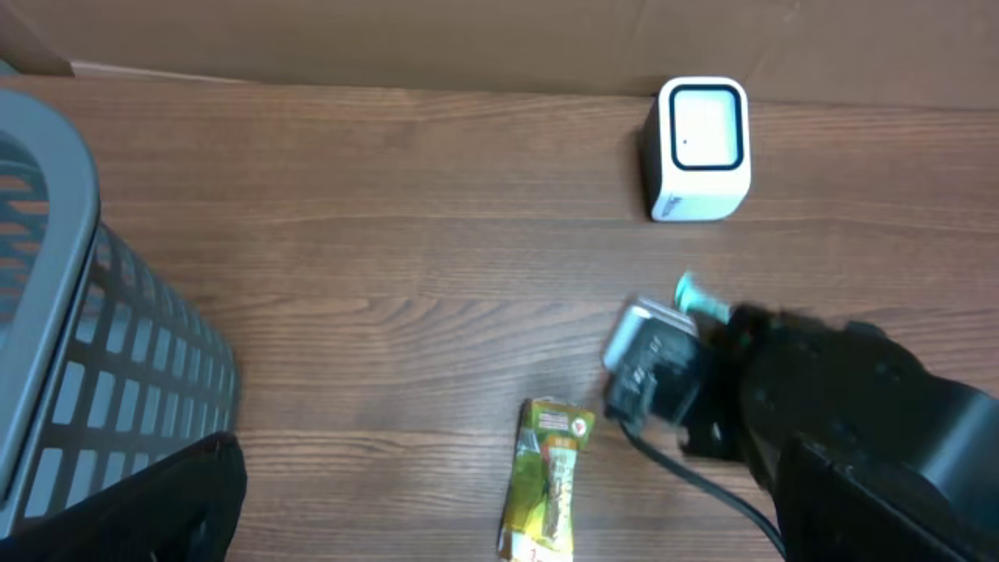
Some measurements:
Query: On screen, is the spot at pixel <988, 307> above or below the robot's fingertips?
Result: above
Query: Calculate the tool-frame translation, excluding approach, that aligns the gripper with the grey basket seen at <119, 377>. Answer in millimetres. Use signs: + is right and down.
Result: [-198, 85]
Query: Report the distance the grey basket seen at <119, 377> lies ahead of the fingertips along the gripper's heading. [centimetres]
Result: 14.0
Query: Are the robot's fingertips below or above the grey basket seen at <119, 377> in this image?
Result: below
